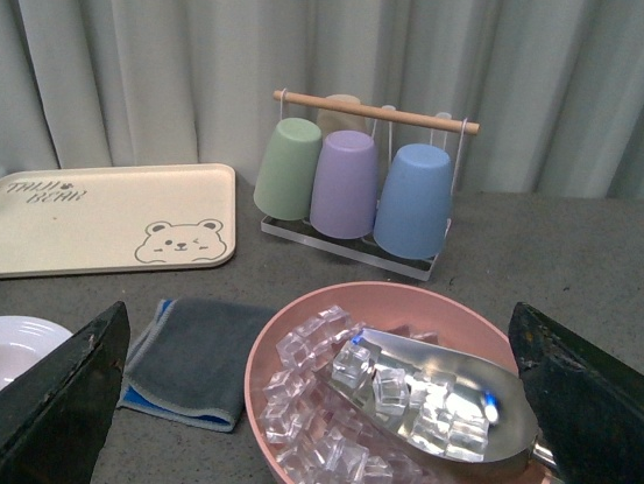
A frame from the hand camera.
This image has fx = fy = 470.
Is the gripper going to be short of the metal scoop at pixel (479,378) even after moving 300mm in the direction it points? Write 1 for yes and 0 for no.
0

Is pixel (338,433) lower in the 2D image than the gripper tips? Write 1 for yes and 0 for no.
1

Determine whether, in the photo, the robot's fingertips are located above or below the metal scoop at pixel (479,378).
above

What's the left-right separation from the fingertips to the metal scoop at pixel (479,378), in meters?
0.131m to the right

